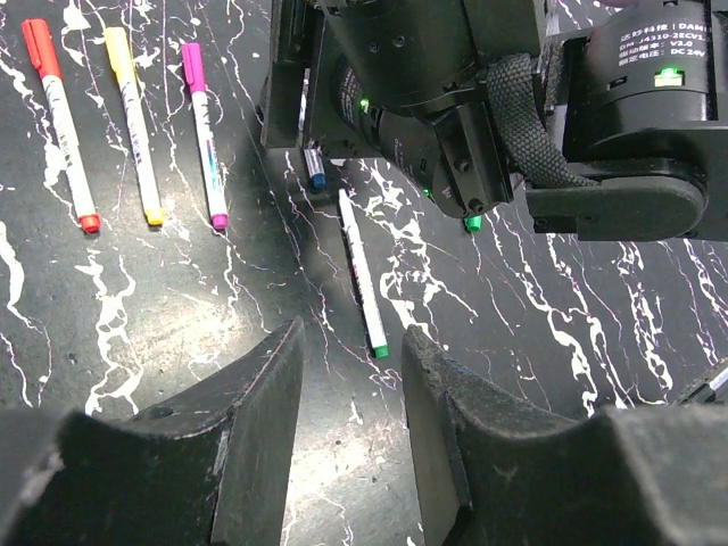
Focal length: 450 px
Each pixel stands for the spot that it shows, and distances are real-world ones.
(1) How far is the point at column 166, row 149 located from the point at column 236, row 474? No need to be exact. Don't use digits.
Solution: Eleven inches
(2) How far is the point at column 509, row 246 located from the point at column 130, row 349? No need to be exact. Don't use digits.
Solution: Twelve inches
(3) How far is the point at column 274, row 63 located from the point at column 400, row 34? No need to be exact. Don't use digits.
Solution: Five inches
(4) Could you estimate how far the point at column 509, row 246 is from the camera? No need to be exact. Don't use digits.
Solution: Sixteen inches
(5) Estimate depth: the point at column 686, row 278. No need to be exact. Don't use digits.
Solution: Twenty inches
